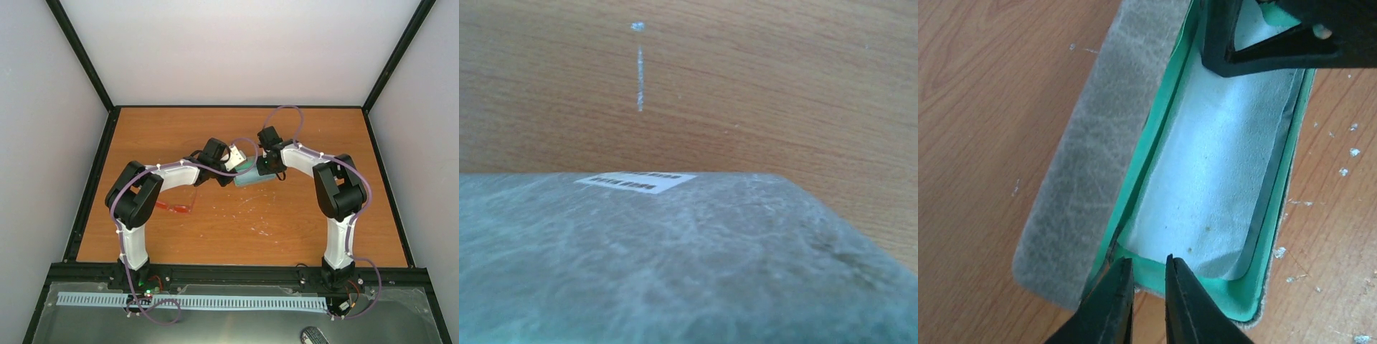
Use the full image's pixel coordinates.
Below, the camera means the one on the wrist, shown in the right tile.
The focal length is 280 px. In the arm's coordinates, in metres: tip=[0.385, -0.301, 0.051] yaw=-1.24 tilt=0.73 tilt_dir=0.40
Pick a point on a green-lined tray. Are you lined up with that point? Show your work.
Green-lined tray: at (1155, 143)
Where the gripper would land if lowered straight down: (1153, 272)
Gap right in the picture: about 0.001 m
Gap up in the picture: about 0.060 m
Picture right, in the arm's axes = (cos(yaw), sin(yaw)) = (cos(-1.24), sin(-1.24)) = (0.325, -0.946)
Picture up, in the arm's axes = (-sin(yaw), cos(yaw)) = (0.946, 0.325)
Move = gap right * picture right + gap up * picture up = 0.001 * (0.325, -0.946) + 0.060 * (0.946, 0.325) = (0.057, 0.019) m
Goal = tip + move = (0.385, -0.301) + (0.057, 0.019) = (0.442, -0.282) m
Length of the move = sqrt(0.057^2 + 0.019^2) = 0.060 m
Lined up (within 0.02 m)? 0.060 >= 0.02, so no
